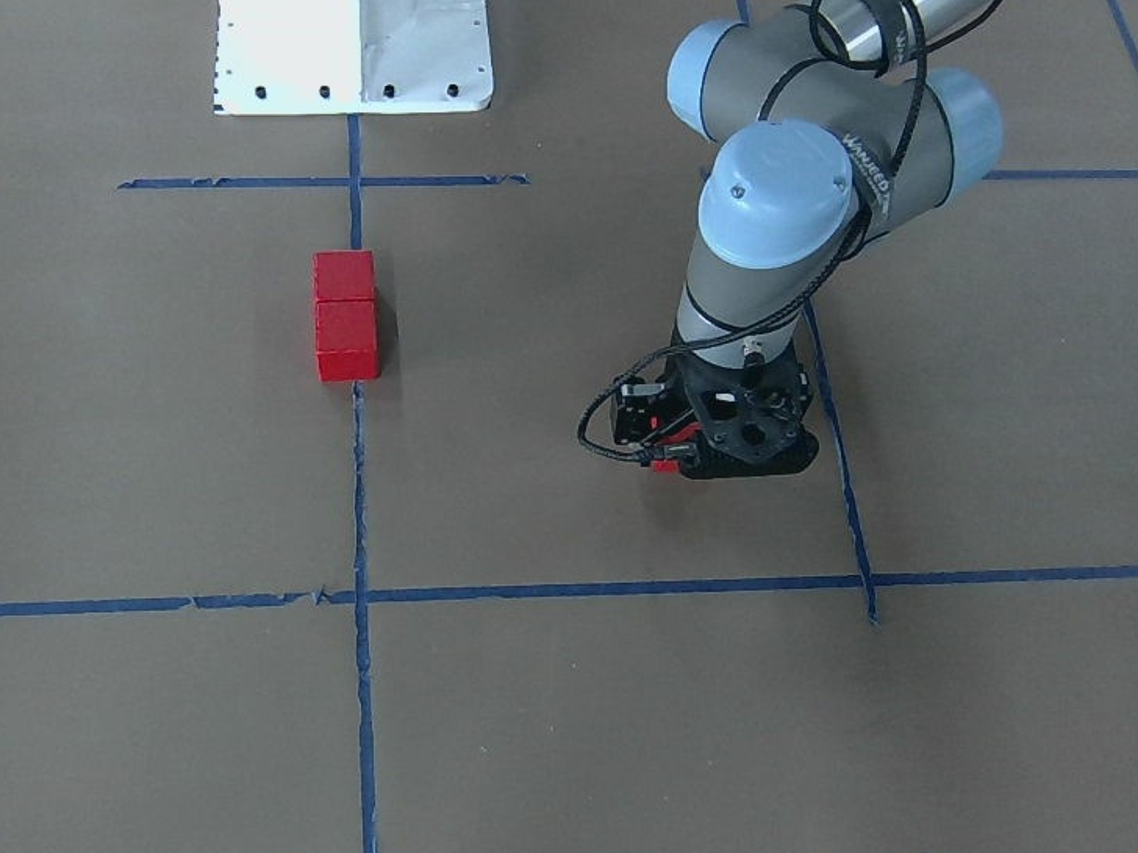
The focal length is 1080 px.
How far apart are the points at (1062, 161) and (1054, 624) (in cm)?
48.2
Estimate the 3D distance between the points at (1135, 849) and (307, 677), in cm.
61.6
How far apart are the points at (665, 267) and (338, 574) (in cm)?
40.7
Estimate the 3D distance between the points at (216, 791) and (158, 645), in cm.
11.7
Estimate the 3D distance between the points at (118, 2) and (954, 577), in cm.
94.0
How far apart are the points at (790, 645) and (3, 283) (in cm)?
71.9
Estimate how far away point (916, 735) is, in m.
0.809
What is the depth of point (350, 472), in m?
0.878
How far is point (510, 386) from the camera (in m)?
0.918
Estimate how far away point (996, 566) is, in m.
0.869
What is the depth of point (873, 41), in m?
0.719
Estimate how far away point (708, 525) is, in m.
0.874
